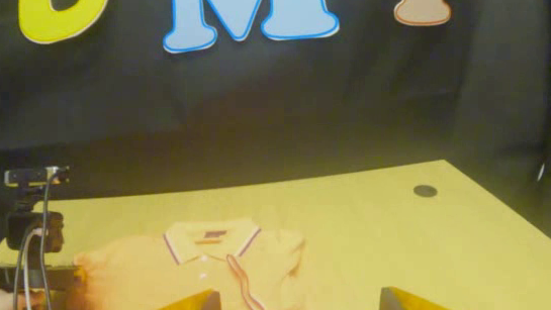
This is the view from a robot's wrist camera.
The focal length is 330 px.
Where in the image can you see the black cloth wall?
Answer:
[260, 98]
